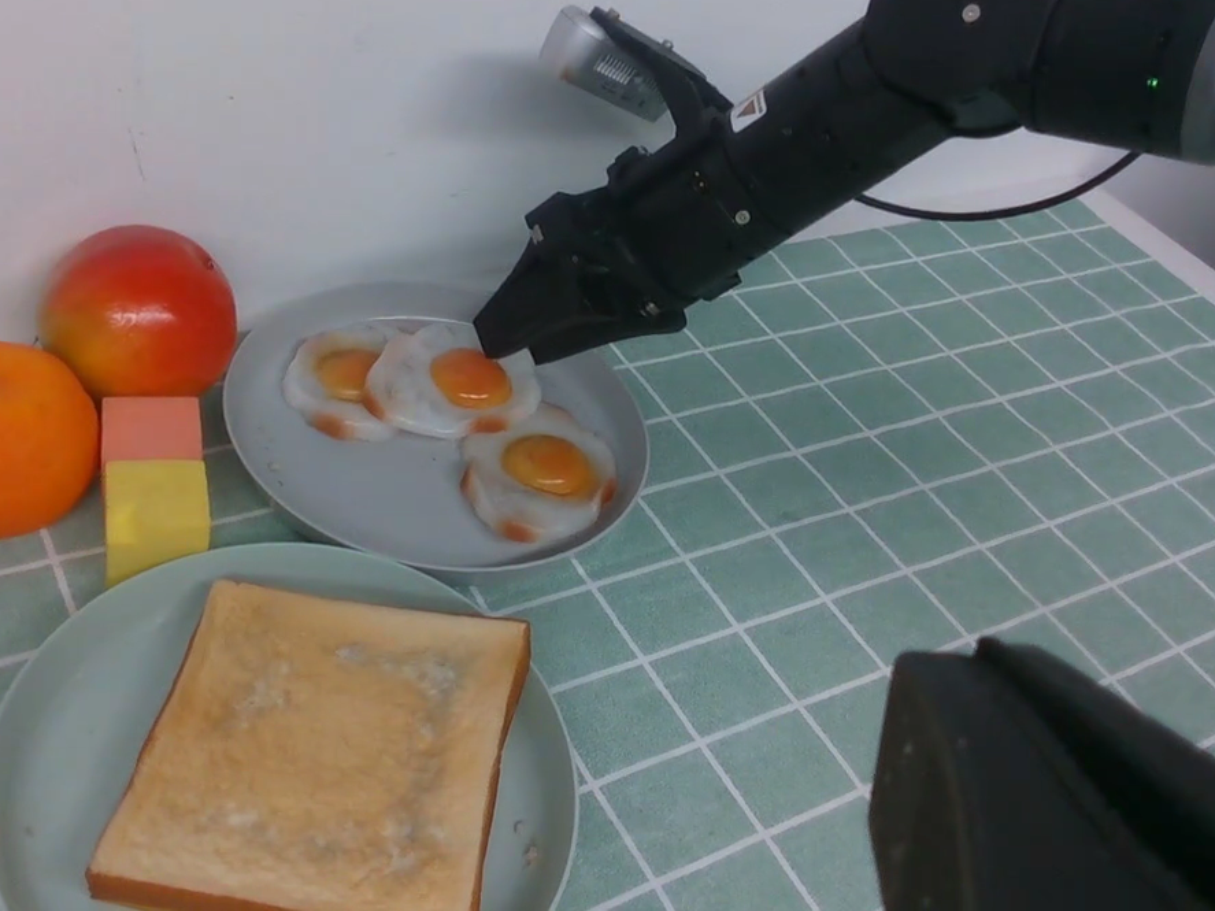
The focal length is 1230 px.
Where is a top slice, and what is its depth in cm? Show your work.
Position in the image: (308, 803)
Endpoints: (148, 739), (497, 786)
Size in pixels = √((497 − 148)² + (786 − 739)²) = 352 px
Real size ≈ 10.6 cm
Distance = focal length × real size / size in pixels = 1230 × 10.6 / 352 = 37.0 cm
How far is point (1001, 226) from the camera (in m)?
0.793
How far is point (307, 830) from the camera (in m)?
0.359
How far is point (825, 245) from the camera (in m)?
0.735
